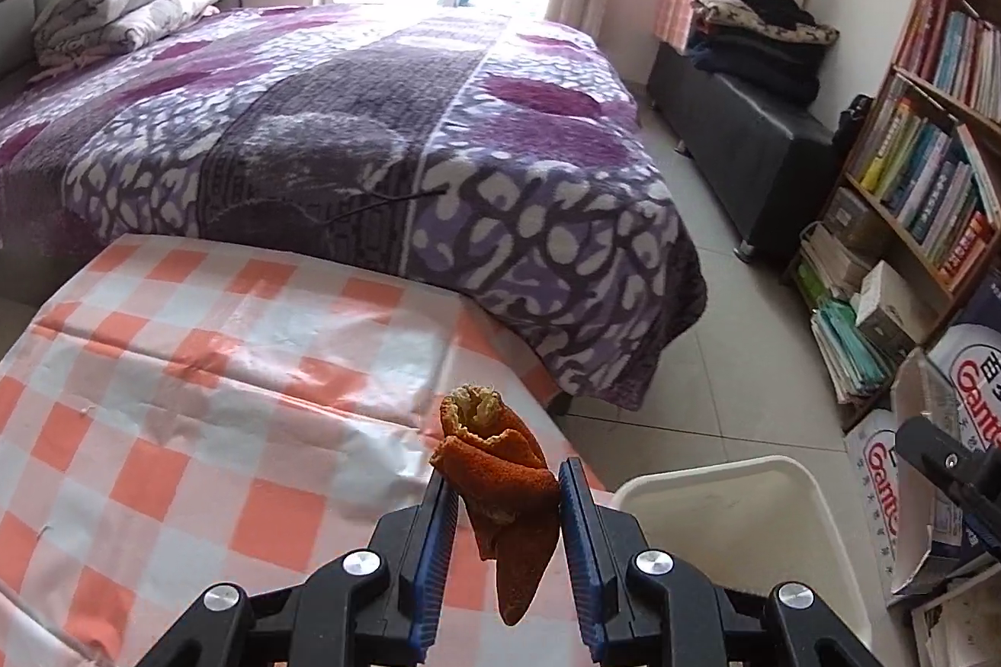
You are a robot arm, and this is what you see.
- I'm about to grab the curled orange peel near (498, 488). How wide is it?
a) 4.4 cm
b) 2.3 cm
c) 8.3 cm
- b
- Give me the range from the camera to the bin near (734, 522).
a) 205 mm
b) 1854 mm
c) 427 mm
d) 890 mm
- c
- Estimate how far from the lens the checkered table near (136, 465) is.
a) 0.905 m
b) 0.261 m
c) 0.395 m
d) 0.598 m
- b
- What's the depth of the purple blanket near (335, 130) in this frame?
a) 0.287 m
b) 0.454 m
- b
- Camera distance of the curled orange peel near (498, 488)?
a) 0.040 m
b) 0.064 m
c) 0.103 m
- c
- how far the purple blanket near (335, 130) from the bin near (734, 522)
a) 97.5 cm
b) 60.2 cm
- b
